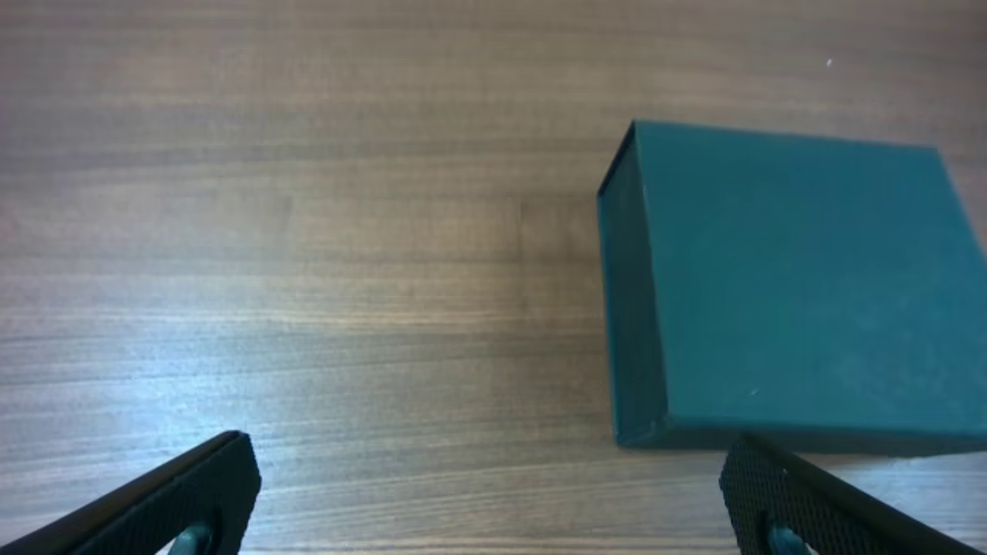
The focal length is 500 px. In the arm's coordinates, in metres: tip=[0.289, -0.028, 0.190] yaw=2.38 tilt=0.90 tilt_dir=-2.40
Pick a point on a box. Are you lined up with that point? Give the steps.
Box: at (796, 269)
Going straight down, the gripper lands at: (459, 495)
Gap right in the picture ≈ 0.175 m
Gap up in the picture ≈ 0.111 m
Picture right, in the arm's axes = (cos(yaw), sin(yaw)) = (cos(2.38), sin(2.38)) = (-0.724, 0.690)
Picture up, in the arm's axes = (-sin(yaw), cos(yaw)) = (-0.690, -0.724)
Move = gap right × picture right + gap up × picture up = 0.175 × (-0.724, 0.690) + 0.111 × (-0.690, -0.724) = (-0.203, 0.040) m
New position = tip + move = (0.289, -0.028) + (-0.203, 0.040) = (0.086, 0.012) m
Length of the move = √((-0.203)² + 0.040²) = 0.207 m
Lined up (within 0.02 m)? 0.207 ≥ 0.02, so no
